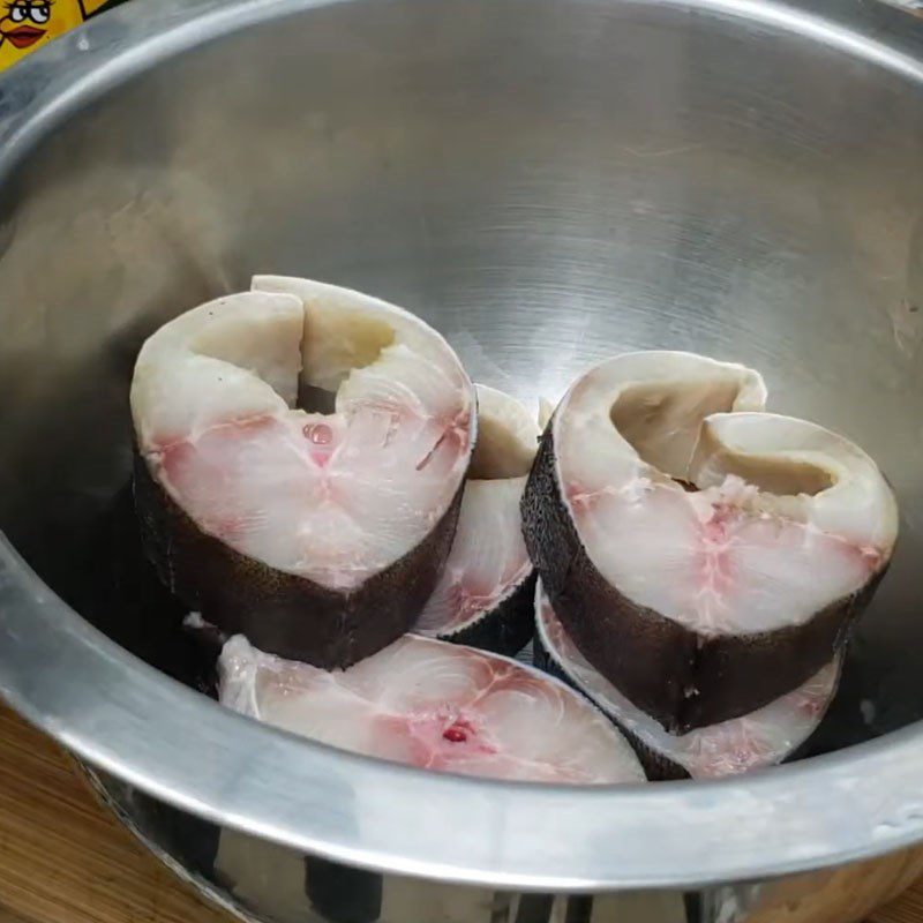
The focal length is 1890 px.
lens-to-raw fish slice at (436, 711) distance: 0.451 metres
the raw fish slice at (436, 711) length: 0.100 metres
